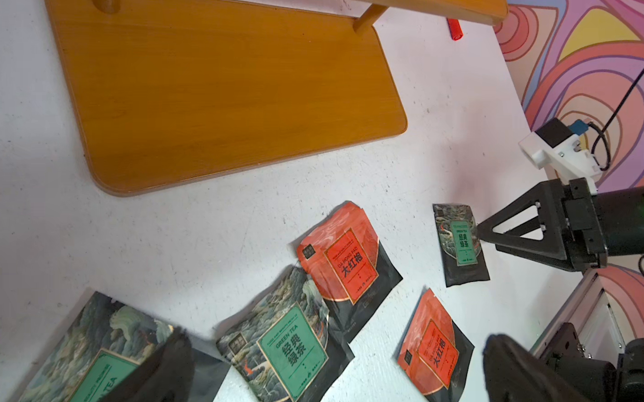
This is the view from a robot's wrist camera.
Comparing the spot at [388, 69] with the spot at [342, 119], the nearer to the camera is the spot at [342, 119].
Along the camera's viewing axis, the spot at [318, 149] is 268 mm out.
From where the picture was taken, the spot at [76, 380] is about 168 mm away.
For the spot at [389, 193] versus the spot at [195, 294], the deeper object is the spot at [389, 193].
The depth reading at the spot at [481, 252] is 382 mm.
